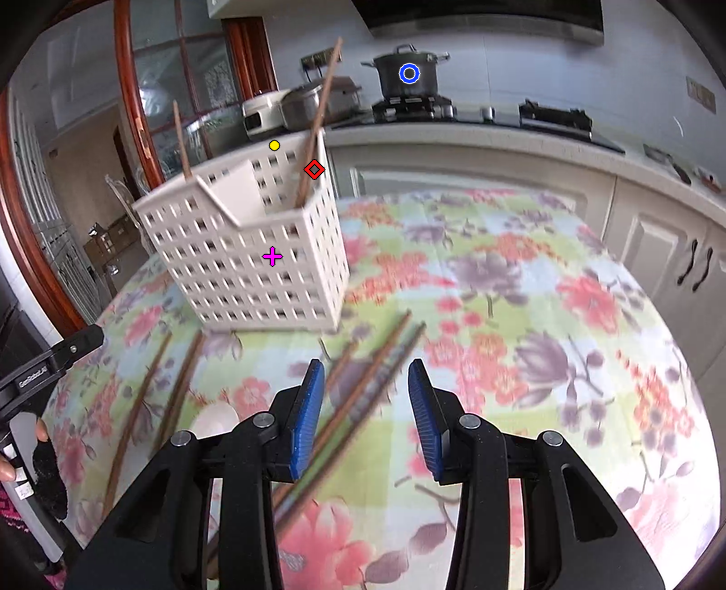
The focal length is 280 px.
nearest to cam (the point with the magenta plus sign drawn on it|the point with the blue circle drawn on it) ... the point with the magenta plus sign drawn on it
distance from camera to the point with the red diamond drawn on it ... 19.4 centimeters
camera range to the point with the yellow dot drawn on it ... 20.2 centimeters
